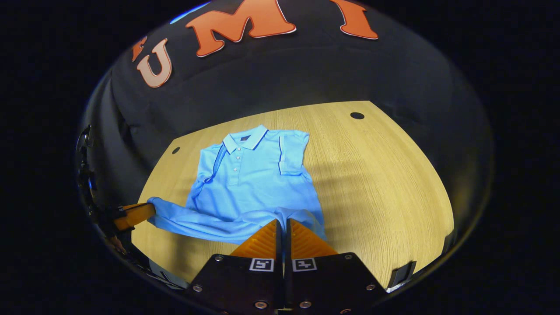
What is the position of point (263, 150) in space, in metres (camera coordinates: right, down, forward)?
(-0.051, -0.035, 0.397)

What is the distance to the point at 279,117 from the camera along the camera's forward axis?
1.731 feet

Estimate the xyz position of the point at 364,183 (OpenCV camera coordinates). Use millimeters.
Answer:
(180, 54, 259)

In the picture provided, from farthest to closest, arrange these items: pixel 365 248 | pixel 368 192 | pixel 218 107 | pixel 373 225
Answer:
pixel 218 107
pixel 368 192
pixel 373 225
pixel 365 248

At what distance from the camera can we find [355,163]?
29.9 centimetres

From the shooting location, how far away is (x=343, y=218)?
8.76 inches

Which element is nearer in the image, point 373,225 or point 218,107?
point 373,225

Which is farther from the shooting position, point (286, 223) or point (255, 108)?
point (255, 108)

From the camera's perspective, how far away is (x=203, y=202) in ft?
0.989

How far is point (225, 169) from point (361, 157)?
1.197 ft

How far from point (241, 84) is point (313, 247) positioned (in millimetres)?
567

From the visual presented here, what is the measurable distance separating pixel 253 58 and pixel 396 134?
1.805 ft

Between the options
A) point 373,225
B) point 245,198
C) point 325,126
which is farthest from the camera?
point 325,126

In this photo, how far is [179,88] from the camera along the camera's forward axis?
0.399 metres

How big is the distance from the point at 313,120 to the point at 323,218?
0.363 m

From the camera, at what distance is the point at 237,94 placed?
0.481 meters

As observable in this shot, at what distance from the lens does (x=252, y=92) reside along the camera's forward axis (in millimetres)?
481

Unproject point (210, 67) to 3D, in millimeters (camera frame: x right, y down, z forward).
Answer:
(-257, -390, 351)

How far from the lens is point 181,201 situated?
329 millimetres

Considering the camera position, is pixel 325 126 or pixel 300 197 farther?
pixel 325 126

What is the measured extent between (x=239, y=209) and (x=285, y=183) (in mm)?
120

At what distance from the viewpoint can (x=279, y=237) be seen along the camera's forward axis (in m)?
0.103

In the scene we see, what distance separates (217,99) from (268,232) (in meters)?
0.585
